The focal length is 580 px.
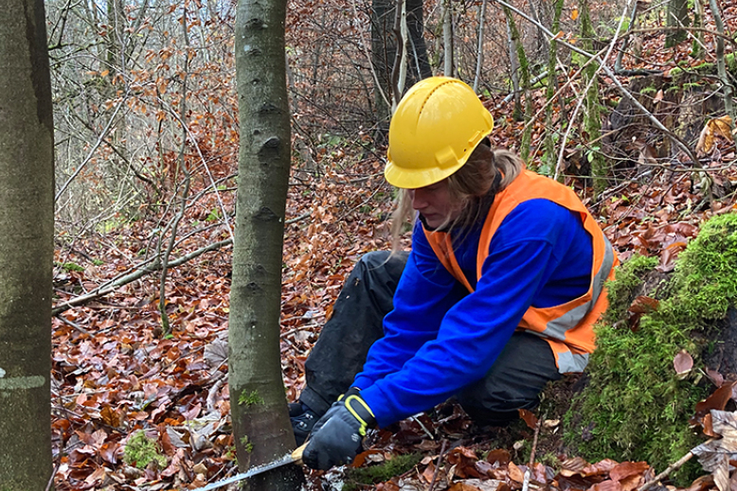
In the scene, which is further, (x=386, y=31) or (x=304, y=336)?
(x=386, y=31)

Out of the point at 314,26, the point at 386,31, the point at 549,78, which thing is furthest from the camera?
the point at 314,26

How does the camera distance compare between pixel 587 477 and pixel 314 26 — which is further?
pixel 314 26

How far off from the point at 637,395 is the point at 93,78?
10.3 m

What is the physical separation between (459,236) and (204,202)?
726 cm

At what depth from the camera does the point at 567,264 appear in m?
2.46

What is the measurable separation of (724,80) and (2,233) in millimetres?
4384

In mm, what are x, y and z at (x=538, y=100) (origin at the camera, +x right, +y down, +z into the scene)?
(2207, -1881, 7476)

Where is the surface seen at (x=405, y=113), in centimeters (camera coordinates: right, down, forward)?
(15, -53, 232)

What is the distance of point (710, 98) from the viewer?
5.17 metres

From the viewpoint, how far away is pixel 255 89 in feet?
7.22

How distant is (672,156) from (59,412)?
517cm

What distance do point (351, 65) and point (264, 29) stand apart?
7426 mm

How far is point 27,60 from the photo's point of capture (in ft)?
5.75

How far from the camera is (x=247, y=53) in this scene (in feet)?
7.16

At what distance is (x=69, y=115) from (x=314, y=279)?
5.29m

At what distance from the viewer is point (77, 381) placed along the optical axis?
14.2 feet

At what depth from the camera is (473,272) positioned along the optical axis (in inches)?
104

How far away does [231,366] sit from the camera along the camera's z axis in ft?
7.55

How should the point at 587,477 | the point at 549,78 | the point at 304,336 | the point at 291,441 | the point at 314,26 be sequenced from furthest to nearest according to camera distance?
the point at 314,26
the point at 549,78
the point at 304,336
the point at 291,441
the point at 587,477

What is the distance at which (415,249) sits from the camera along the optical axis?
2.78 m

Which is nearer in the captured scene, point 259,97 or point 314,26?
point 259,97

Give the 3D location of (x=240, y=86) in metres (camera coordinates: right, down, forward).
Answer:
(-0.50, -0.62, 2.24)
